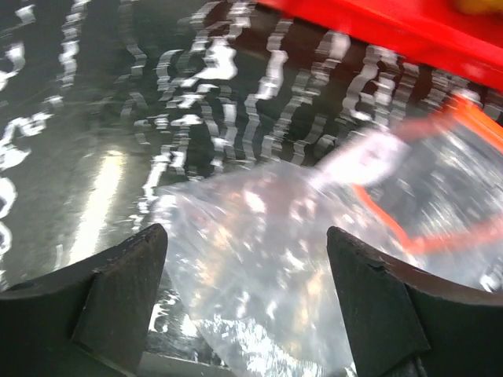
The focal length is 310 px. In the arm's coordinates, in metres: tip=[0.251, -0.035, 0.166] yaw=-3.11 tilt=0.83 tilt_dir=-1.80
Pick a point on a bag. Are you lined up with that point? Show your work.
Bag: at (267, 259)
Spot straight below the gripper: (207, 200)
Gap right in the image: about 0.063 m
Gap up in the image: about -0.063 m
Image right, in the arm's axes = (cos(yaw), sin(yaw)) = (cos(-3.11), sin(-3.11)) = (-1.000, -0.032)
Image up, in the arm's axes = (-sin(yaw), cos(yaw)) = (0.032, -1.000)
Move = gap right * image right + gap up * image up = 0.063 * (-1.000, -0.032) + (-0.063) * (0.032, -1.000) = (-0.065, 0.061) m
New position = tip + move = (0.251, -0.035) + (-0.065, 0.061) = (0.186, 0.026) m
Length of the move = sqrt((-0.065)^2 + 0.061^2) = 0.089 m
Lined up (within 0.02 m)? 0.089 >= 0.02, so no
